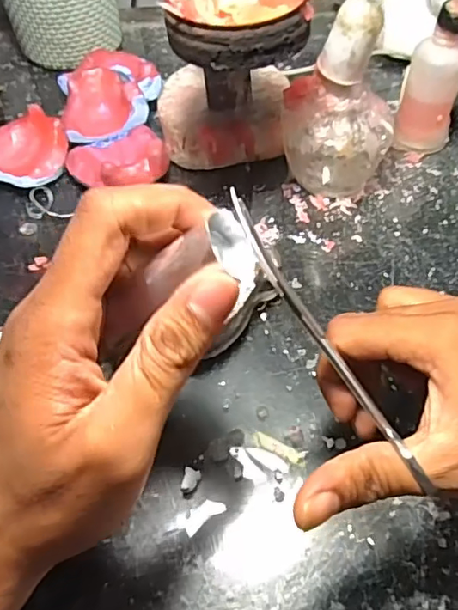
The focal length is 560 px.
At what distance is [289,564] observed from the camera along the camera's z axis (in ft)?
0.825

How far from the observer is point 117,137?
42.3 centimetres

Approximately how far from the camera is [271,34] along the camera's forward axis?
0.883ft

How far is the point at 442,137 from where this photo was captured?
1.361 ft

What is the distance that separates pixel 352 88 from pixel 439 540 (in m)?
0.268

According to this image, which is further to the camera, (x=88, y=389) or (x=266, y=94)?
(x=266, y=94)

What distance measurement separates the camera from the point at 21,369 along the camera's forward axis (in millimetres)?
176

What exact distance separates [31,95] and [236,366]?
31.3cm

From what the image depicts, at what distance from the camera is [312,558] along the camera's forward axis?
0.252 m

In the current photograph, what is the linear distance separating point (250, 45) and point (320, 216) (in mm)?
141

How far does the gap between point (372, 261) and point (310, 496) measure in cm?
20.7

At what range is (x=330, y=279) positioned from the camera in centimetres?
35.1

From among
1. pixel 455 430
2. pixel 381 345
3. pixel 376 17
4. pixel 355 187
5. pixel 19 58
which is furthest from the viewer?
pixel 19 58

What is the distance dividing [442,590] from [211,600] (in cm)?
10.3

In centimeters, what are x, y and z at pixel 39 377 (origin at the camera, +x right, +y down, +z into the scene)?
(-5.8, 2.2, 17.4)

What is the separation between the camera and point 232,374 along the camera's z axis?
1.030ft

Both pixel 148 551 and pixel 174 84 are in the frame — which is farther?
pixel 174 84

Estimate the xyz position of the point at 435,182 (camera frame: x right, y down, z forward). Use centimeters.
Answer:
(15.1, -8.9, 40.1)

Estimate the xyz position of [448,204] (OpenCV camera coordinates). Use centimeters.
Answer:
(15.5, -7.0, 38.6)

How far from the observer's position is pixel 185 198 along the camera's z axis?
0.193 m

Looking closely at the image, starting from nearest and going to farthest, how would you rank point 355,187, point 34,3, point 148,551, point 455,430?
point 455,430 → point 148,551 → point 355,187 → point 34,3

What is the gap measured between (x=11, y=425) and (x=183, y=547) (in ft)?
0.393

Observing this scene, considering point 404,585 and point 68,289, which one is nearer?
point 68,289
